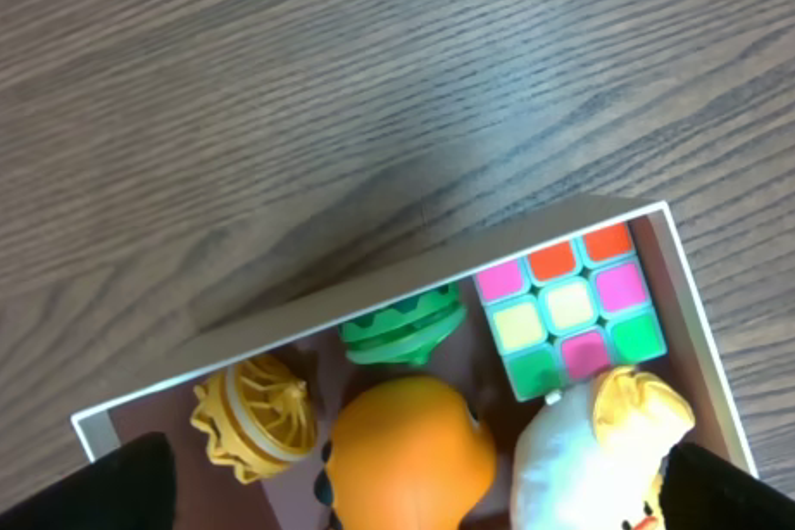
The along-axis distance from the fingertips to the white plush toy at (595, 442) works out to 7 centimetres.
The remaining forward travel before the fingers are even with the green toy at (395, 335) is 10 centimetres.
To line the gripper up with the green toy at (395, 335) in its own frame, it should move 1 centimetre to the left and 4 centimetres down.
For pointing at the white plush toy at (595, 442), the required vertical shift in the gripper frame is down.
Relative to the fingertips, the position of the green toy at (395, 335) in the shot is higher.
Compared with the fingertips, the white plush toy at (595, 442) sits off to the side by 6 centimetres to the right.
